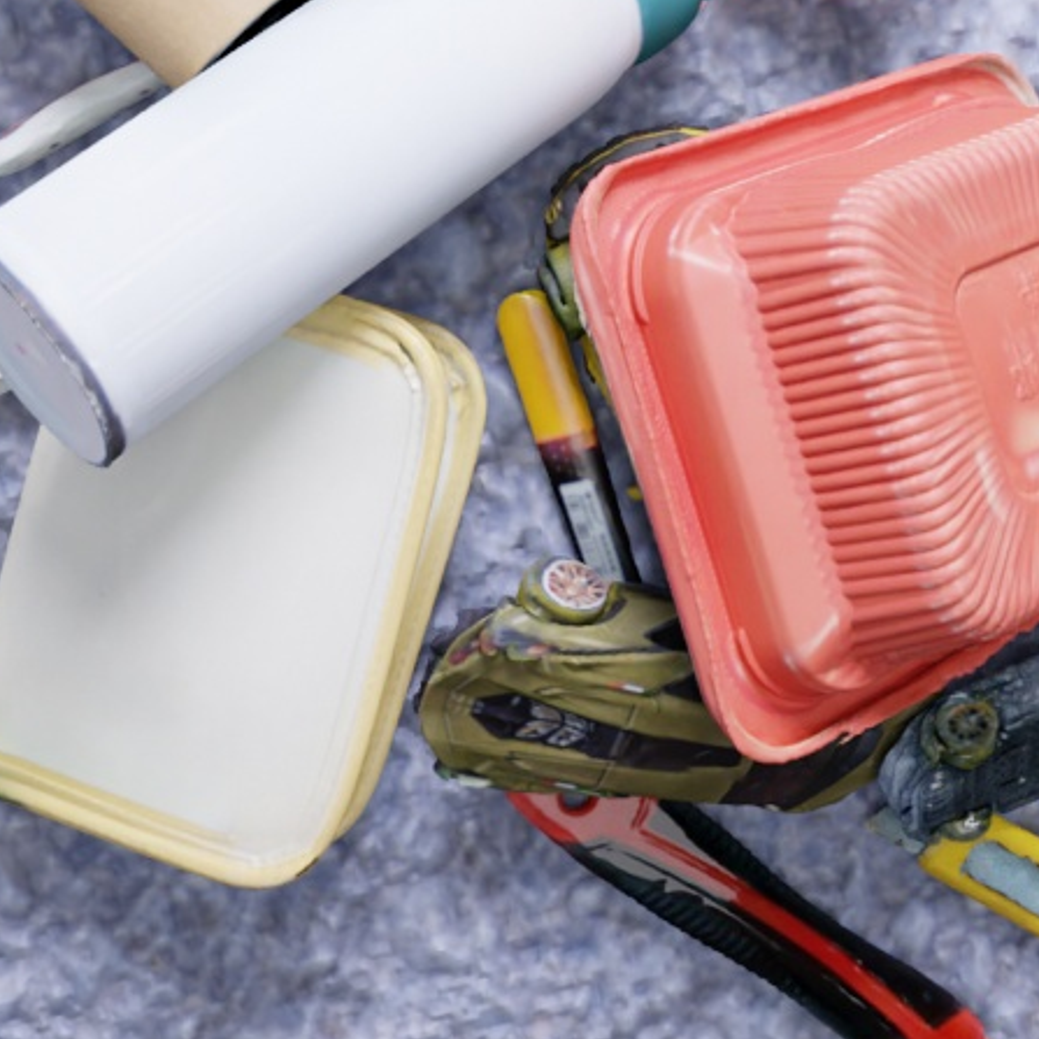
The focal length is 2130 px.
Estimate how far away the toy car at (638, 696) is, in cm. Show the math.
Edge pixels: (454, 635), (846, 796)
Actual size ~ 12.1 cm
Size in the image = sqrt((846 - 454)**2 + (796 - 635)**2) = 424 px
Depth = focal length * actual size / size in the image = 2130 * 12.1 / 424 = 60.8 cm
